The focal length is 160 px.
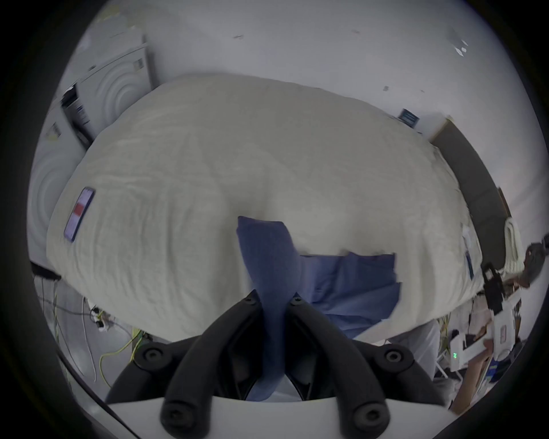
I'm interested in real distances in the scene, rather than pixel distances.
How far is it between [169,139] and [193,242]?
0.332 metres

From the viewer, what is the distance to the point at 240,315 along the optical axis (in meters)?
0.075

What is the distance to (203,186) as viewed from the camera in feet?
1.064

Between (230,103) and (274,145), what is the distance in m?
0.300

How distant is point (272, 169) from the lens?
1.220ft

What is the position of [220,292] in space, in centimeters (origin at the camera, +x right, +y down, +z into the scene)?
(-9.3, 12.3, 24.8)

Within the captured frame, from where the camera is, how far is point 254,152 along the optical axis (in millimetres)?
386

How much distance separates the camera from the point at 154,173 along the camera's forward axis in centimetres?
31.8

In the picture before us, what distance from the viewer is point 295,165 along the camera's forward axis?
1.276 feet

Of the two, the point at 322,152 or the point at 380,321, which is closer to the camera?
the point at 380,321

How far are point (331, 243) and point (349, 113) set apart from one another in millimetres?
689

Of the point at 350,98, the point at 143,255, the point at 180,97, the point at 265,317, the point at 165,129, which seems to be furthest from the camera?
the point at 350,98

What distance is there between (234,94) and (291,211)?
0.583m

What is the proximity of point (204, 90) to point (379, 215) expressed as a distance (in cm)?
84.9

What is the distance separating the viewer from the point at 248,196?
1.088ft

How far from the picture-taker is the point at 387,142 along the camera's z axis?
1.846ft

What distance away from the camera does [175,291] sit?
233 millimetres

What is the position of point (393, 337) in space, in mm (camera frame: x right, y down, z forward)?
(287, 284, 253)

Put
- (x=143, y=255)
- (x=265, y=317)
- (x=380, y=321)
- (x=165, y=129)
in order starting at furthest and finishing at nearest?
(x=165, y=129) > (x=380, y=321) > (x=143, y=255) > (x=265, y=317)

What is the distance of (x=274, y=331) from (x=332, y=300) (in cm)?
22.5

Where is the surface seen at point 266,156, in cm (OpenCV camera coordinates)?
(-2.0, -16.0, 38.7)

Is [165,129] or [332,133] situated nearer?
[165,129]
